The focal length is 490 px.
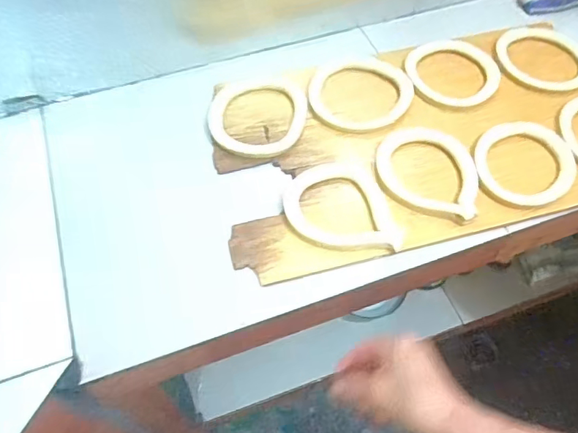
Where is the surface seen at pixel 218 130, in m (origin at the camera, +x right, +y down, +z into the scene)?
(-0.116, -0.142, 0.811)

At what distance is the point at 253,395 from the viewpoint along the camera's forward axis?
3.411 feet

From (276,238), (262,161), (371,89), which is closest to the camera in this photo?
(276,238)

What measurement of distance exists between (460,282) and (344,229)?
1.771ft

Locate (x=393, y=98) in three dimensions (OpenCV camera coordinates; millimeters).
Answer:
(186, -211, 873)

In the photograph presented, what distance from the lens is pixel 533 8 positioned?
1.029 metres

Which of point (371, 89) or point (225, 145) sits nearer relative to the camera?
point (225, 145)

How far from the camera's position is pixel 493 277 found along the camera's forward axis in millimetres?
1124

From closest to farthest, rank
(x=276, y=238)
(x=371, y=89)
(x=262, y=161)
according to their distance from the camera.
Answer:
1. (x=276, y=238)
2. (x=262, y=161)
3. (x=371, y=89)

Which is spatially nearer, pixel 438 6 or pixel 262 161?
pixel 262 161

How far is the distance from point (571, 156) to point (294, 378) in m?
0.690

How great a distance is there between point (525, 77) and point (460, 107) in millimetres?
139

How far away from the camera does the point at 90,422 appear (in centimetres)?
68.1

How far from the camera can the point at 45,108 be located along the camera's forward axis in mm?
881

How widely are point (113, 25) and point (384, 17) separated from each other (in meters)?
0.532

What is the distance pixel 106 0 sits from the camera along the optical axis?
0.887 m

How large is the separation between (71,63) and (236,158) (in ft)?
1.213

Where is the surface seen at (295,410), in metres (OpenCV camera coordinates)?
(0.017, 0.501, 1.268)

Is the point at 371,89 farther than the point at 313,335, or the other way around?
the point at 313,335

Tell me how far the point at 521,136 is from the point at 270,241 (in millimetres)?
428

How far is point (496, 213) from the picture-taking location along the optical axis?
70.9cm

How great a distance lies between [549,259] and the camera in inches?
44.14

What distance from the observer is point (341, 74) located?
87.7 centimetres
